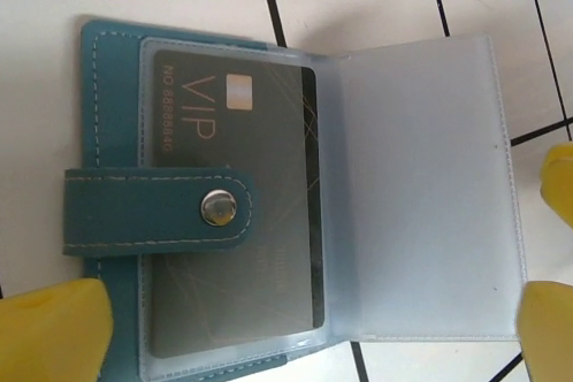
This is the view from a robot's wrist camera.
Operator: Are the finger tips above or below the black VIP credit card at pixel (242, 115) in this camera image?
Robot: below
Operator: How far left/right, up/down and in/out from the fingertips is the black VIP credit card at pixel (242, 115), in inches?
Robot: left 0.9 in, then up 0.6 in, then forward 2.3 in
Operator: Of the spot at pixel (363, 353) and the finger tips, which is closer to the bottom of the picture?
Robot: the spot at pixel (363, 353)
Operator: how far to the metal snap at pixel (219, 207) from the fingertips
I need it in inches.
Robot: 1.5 in
